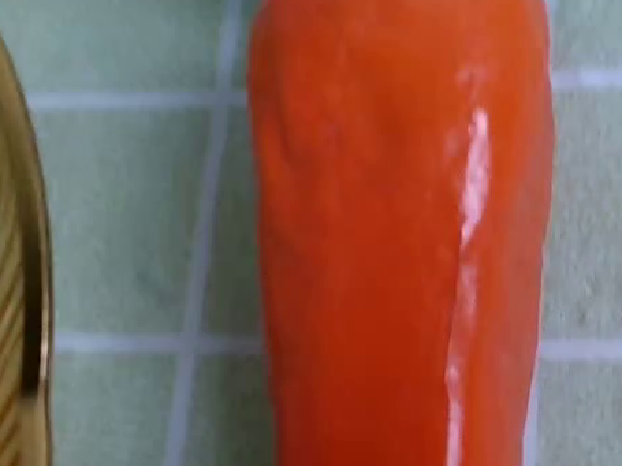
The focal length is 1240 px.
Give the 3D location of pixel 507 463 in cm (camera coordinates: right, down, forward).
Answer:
(2.1, 2.4, 12.8)

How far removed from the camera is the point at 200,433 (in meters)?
0.165

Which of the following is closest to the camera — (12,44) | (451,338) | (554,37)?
(451,338)

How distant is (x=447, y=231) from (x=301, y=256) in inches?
0.63

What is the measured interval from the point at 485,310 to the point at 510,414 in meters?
0.012

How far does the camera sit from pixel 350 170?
13.1 centimetres

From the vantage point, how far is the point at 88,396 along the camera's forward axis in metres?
0.171

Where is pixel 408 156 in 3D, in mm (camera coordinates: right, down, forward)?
(10, -8, 130)

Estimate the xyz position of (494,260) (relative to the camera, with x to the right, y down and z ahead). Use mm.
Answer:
(19, 3, 128)

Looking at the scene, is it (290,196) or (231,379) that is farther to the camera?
(231,379)

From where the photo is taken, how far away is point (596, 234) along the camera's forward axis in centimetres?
16.1

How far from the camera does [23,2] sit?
20.1cm

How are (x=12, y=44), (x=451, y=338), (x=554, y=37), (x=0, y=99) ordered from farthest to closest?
1. (x=12, y=44)
2. (x=554, y=37)
3. (x=0, y=99)
4. (x=451, y=338)

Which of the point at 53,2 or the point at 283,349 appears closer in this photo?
the point at 283,349

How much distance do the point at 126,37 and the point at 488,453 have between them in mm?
99

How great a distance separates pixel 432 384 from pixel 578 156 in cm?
5.5

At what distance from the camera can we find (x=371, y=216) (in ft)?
0.424

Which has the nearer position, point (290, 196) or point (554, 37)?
point (290, 196)

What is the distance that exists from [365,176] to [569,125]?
0.049m

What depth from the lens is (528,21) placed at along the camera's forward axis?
13.7 centimetres

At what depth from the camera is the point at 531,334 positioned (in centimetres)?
14.1

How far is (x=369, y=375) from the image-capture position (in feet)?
0.411
